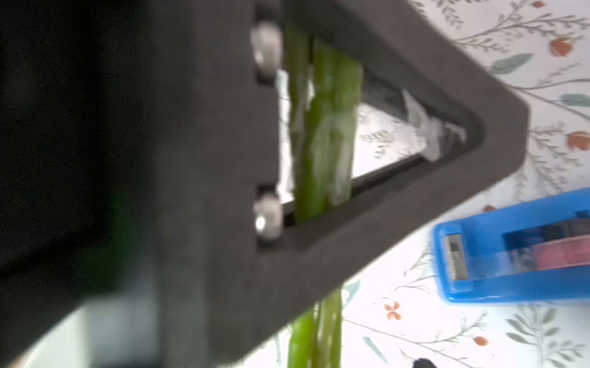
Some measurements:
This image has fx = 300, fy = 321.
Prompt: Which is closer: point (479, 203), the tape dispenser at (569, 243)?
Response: It looks like the tape dispenser at (569, 243) is nearer.

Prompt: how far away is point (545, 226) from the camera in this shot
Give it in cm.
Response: Approximately 15.5 cm.

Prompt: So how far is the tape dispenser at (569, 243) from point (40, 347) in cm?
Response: 38.4 cm

